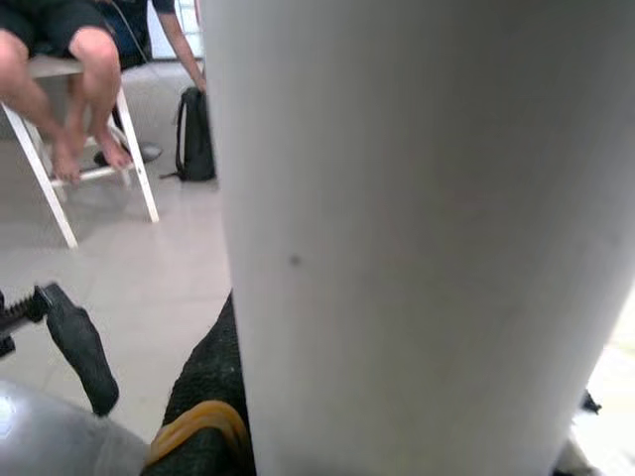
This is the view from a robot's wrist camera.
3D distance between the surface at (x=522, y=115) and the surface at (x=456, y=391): 3.3 cm
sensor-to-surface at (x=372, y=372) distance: 5.0 cm
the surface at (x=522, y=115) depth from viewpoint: 3.5 cm
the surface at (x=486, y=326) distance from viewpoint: 4.5 cm
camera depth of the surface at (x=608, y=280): 4.4 cm
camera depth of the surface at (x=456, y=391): 5.0 cm
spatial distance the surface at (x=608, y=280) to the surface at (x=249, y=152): 4.2 cm
